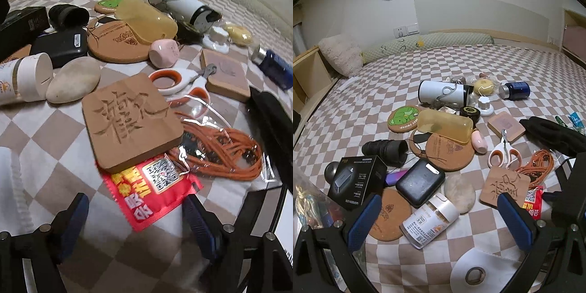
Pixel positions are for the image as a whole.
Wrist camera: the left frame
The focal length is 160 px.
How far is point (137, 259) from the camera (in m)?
0.099
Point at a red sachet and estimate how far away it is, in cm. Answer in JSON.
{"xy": [151, 183], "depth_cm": 11.6}
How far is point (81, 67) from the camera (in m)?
0.134
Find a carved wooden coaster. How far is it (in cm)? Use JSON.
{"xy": [130, 121], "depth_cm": 11.4}
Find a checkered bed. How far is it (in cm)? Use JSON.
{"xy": [37, 131], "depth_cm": 12.5}
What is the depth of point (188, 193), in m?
0.117
